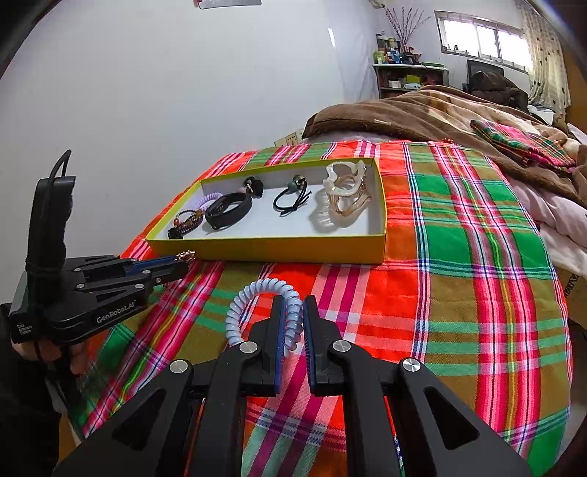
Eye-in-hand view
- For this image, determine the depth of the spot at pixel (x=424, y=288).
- 5.9 inches
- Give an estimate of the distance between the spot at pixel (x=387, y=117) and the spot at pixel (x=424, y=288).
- 18.7 inches
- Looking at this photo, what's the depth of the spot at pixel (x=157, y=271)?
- 6.8 inches
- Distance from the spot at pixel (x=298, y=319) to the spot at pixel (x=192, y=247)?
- 6.1 inches
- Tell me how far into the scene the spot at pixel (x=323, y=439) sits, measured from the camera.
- 3.7 inches
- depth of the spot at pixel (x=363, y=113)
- 18.4 inches
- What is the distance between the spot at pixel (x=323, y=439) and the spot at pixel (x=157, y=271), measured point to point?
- 7.1 inches
